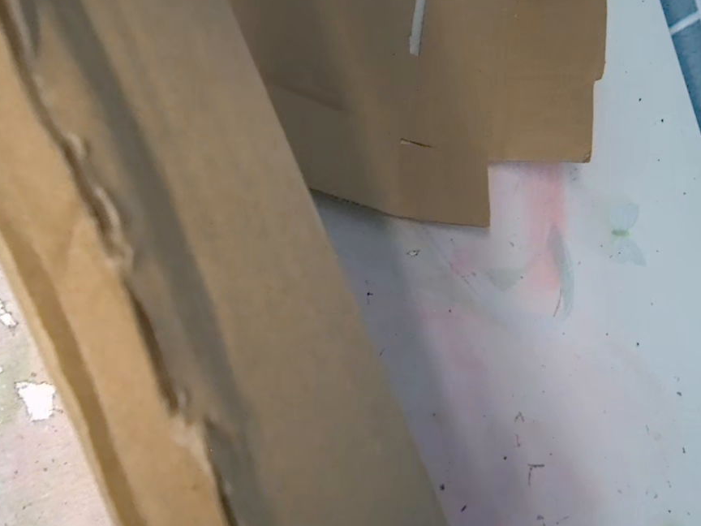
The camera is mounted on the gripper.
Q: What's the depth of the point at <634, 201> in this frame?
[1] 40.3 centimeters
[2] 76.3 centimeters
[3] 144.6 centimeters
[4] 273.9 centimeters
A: [1] 40.3 centimeters
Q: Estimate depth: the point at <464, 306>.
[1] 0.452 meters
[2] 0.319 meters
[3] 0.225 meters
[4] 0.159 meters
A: [2] 0.319 meters
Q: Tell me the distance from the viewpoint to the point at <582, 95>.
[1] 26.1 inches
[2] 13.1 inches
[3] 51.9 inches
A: [2] 13.1 inches
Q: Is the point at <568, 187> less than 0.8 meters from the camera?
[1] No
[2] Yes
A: [2] Yes
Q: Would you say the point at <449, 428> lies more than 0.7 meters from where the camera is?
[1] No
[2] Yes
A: [1] No
